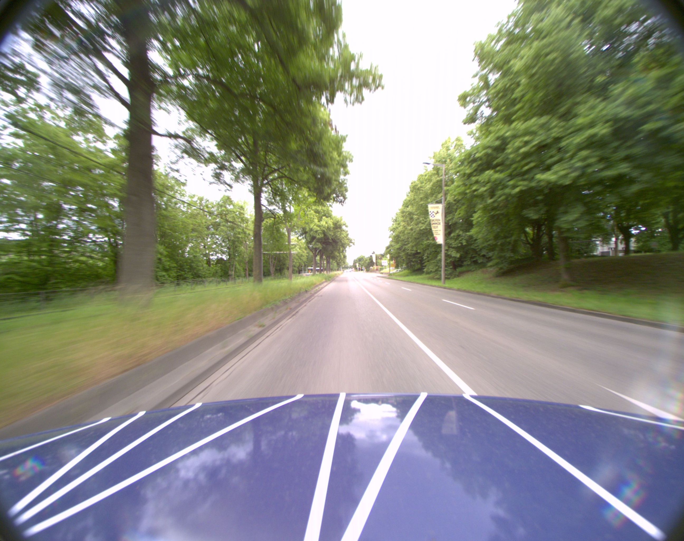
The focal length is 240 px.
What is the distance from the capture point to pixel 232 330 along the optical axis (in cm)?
552

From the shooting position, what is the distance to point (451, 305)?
11157 mm

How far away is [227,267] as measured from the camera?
123 ft

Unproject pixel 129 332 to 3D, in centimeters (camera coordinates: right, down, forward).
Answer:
(-292, 81, 328)

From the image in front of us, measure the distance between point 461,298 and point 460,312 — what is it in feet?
18.4

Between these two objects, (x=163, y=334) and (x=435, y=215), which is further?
(x=435, y=215)

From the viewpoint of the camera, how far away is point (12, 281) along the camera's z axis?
549 inches

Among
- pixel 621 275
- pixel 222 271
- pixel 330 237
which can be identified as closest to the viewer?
pixel 621 275

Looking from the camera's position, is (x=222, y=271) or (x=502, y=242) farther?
(x=222, y=271)

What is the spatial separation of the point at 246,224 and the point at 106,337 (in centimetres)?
4289

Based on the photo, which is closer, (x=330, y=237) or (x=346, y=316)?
(x=346, y=316)

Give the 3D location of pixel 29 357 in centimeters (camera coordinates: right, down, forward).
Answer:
(-356, 95, 273)

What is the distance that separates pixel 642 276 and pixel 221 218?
43.8 meters

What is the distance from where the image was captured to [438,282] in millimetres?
25948

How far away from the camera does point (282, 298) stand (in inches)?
412

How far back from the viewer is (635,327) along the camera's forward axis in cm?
668

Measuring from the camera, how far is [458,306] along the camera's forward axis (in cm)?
1080

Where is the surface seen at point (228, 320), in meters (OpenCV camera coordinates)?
(-3.00, 1.24, 6.26)

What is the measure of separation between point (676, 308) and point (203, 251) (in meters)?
35.5

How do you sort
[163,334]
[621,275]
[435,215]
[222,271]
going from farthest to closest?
[222,271] → [435,215] → [621,275] → [163,334]

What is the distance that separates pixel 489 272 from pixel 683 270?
9.84 metres

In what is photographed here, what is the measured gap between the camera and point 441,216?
22176mm

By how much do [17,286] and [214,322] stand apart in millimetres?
19350
